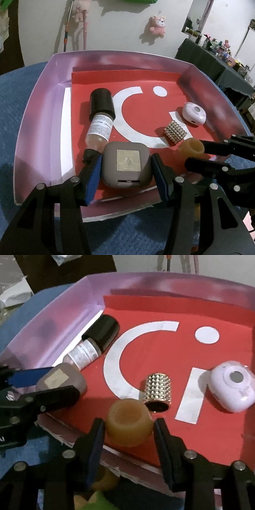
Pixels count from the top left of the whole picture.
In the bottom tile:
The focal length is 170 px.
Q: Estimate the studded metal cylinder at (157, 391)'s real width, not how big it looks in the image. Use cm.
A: 2.6 cm
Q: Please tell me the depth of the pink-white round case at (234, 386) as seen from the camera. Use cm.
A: 12.6 cm
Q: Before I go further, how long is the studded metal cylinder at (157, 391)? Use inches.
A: 1.5 in
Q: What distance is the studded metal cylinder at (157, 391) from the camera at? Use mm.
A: 145 mm
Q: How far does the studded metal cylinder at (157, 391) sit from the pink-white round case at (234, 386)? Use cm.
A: 6.9 cm
